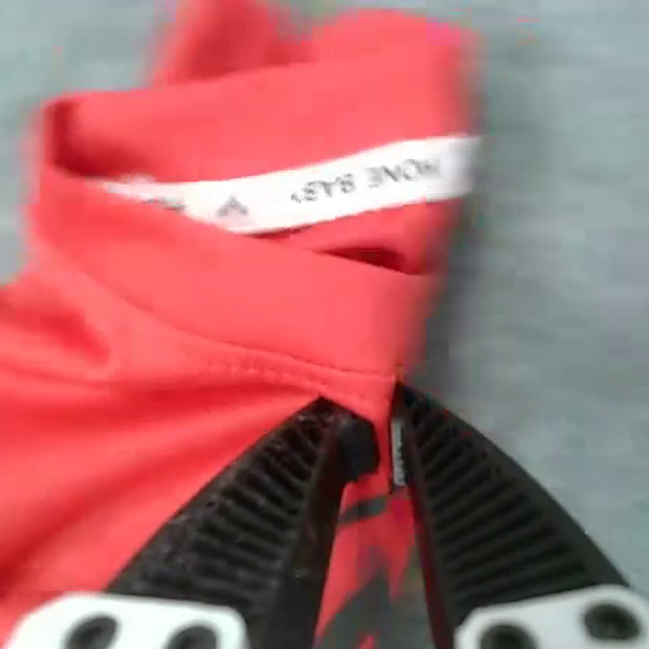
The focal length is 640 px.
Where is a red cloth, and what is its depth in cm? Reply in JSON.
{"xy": [155, 337], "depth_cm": 14.3}
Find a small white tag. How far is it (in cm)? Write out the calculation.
Position in the image: (413, 171)
Opposite edges: (291, 169), (299, 225)
Size in pixels = sqrt((299 - 291)^2 + (225 - 169)^2) = 57 px
Physical size ≈ 1.2 cm
Distance = focal length * physical size / size in pixels = 640 * 1.2 / 57 = 13.5 cm
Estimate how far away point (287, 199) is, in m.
0.14
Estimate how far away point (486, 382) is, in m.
0.16
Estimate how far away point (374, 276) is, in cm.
13.5
